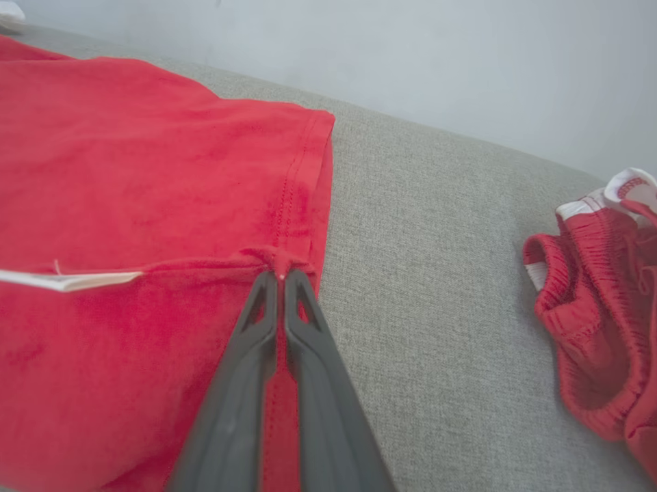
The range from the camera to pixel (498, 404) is 153 mm.
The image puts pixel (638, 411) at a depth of 137 mm.
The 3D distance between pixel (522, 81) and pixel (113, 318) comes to 461 mm.
